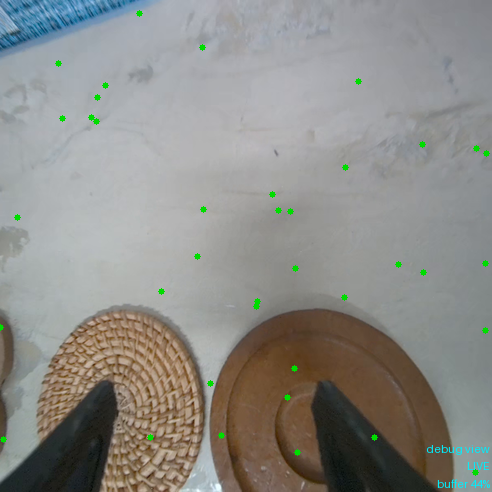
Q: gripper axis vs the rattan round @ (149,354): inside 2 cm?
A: No.
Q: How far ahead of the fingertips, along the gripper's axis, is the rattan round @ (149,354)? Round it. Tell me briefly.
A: 6 cm from the fingertips.
